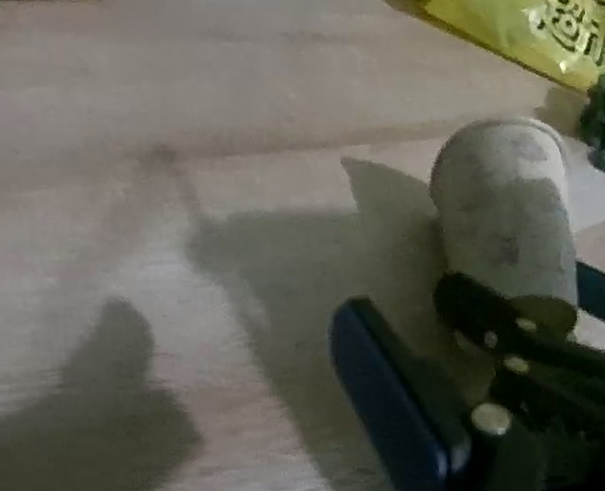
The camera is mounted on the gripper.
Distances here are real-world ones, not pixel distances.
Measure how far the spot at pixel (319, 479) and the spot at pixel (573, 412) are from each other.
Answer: A string stretched from the spot at pixel (319, 479) to the spot at pixel (573, 412) would measure 8.4 cm.
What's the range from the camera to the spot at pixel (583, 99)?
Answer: In this image, the depth of the spot at pixel (583, 99) is roughly 47.0 cm.
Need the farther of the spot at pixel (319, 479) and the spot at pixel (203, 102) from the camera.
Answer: Comparing the spot at pixel (319, 479) with the spot at pixel (203, 102), the object at greater depth is the spot at pixel (203, 102).
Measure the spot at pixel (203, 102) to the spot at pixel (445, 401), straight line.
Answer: Taking depth into account, the spot at pixel (203, 102) and the spot at pixel (445, 401) are 23.3 cm apart.
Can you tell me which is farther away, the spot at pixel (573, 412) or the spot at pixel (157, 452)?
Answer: From the camera's viewpoint, the farther of the spot at pixel (573, 412) and the spot at pixel (157, 452) is the spot at pixel (157, 452).
